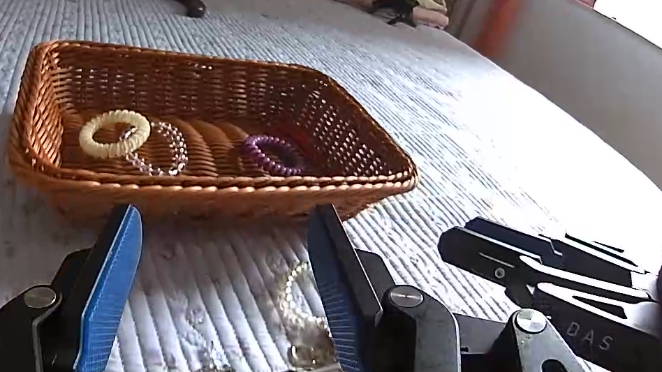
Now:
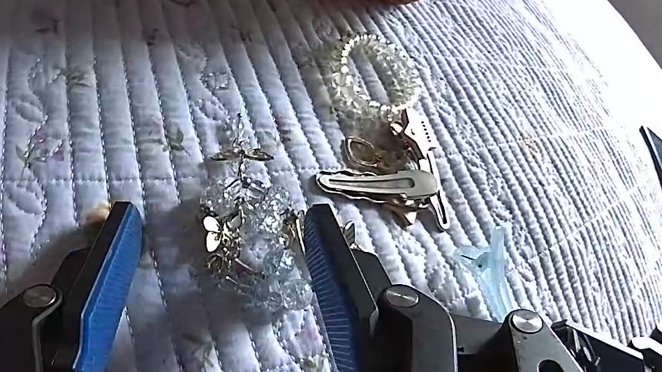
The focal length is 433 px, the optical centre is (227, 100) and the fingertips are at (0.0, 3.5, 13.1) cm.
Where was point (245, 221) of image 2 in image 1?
out of view
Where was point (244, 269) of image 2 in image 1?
out of view
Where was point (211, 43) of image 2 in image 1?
[190, 288]
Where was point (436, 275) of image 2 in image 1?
out of view
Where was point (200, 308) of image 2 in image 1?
out of view
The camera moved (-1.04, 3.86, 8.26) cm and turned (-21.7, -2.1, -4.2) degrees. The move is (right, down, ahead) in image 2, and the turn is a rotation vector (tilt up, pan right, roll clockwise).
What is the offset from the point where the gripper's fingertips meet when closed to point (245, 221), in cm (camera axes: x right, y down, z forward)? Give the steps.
Same point in image 1: out of view, so can't triangulate
Depth by eye ≈ 13.4 cm
Right of the camera = (x - centre x) × depth / focal length = (245 - 227) × 13.4 / 433 = 0.6 cm
Down from the camera = (y - centre y) × depth / focal length = (221 - 100) × 13.4 / 433 = 3.7 cm
From the fingertips = (right, down, depth) - fingertips = (0.6, 3.7, 13.4) - (0.0, 3.5, 13.1) = (0.6, 0.2, 0.3) cm
If I closed now, would that point be between the fingertips? yes
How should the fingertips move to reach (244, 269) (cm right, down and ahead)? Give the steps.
Same point in image 1: out of view, so can't triangulate
Depth by eye ≈ 12.4 cm
Right of the camera ≈ 0.5 cm
Down from the camera ≈ 5.1 cm
From the fingertips = (right, down, depth) - fingertips = (0.5, 5.1, 12.4) - (0.0, 3.5, 13.1) = (0.5, 1.6, -0.7) cm
If I closed now, would that point be between the fingertips? maybe
